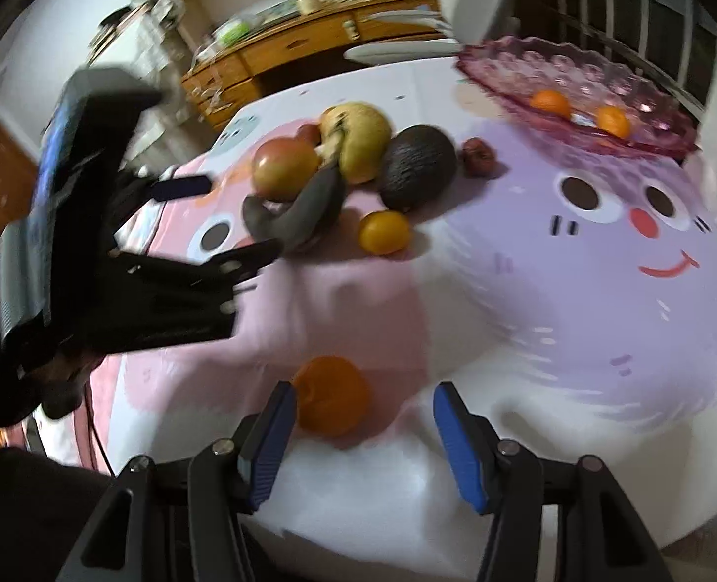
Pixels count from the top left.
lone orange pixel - (332,394)
